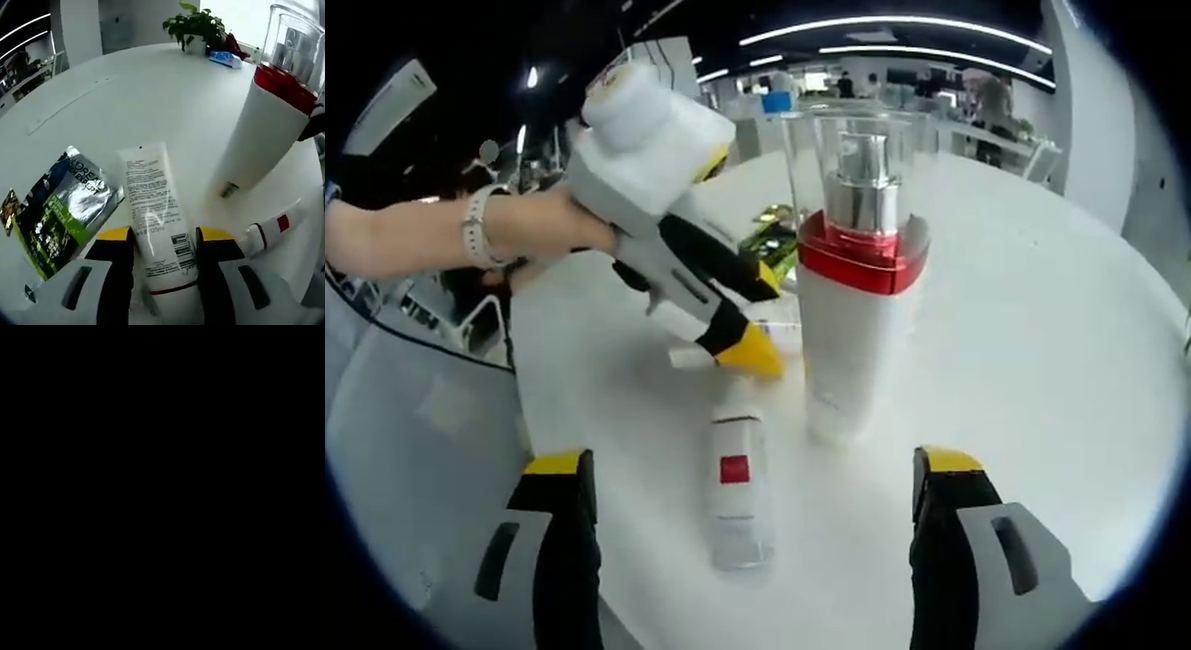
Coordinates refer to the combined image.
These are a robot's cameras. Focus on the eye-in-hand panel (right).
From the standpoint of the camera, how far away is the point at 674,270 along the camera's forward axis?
14.9 centimetres

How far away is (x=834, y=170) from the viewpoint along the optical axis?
0.065 metres

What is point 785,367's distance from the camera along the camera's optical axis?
20.7 centimetres

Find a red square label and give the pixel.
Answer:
(734, 468)

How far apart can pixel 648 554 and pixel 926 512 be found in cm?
15.1

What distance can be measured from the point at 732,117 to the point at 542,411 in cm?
355.6

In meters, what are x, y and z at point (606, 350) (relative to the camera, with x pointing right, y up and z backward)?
(-0.143, -0.024, -0.254)

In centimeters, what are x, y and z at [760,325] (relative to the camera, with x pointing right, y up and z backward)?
(0.4, 0.2, -20.4)

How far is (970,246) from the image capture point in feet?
0.908

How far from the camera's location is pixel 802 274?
0.092m

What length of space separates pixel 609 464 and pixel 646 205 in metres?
0.171

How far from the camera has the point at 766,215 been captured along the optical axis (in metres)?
0.404

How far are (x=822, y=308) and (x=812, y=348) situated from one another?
0.96 inches

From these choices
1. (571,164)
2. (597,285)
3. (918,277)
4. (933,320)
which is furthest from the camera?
(597,285)

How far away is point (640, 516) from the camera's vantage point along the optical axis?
0.141 metres

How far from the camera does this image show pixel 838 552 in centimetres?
11.2

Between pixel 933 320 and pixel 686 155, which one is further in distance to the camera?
pixel 933 320

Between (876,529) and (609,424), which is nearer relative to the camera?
(876,529)
